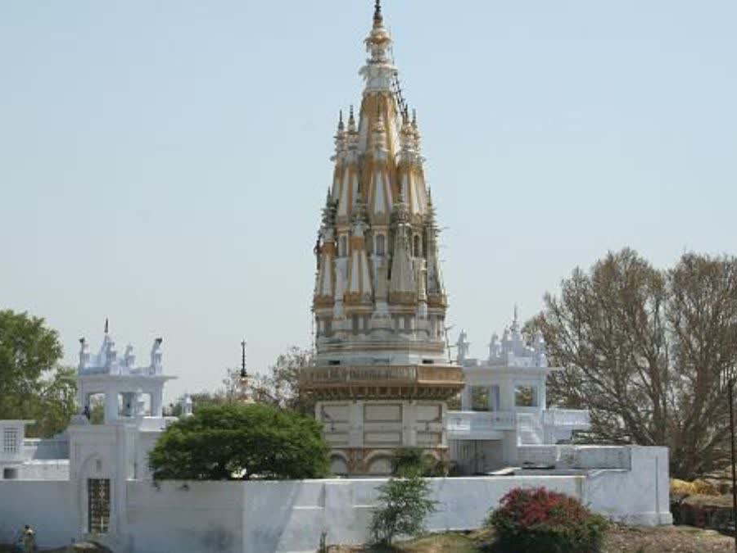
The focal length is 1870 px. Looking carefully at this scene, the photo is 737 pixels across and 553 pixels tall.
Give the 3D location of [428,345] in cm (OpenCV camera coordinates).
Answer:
(175, 200, 5453)

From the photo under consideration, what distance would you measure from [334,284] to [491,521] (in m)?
10.1

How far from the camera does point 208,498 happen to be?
45.5m

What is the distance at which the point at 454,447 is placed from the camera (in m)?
57.1

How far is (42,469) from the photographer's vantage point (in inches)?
2211

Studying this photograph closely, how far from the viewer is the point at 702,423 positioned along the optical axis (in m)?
68.8

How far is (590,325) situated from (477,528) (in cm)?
2348

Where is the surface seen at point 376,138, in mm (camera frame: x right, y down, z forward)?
(231, -4095, 55775)

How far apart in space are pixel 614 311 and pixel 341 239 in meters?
18.6

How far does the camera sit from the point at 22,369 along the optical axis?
241ft

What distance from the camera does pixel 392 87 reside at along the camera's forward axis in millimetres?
57414

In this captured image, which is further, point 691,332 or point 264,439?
point 691,332

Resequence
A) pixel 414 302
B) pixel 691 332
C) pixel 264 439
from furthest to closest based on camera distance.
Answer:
pixel 691 332 → pixel 414 302 → pixel 264 439

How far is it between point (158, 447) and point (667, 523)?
52.2 ft

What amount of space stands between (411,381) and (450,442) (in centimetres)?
414

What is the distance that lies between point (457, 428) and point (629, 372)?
52.7 feet

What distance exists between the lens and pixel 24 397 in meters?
74.1

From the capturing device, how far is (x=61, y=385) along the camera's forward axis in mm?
76197

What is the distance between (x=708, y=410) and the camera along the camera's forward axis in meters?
68.7

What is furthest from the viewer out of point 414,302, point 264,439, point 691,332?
point 691,332

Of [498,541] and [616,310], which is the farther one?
[616,310]

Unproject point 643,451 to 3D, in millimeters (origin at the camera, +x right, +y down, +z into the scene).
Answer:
(7836, 5000, 53662)
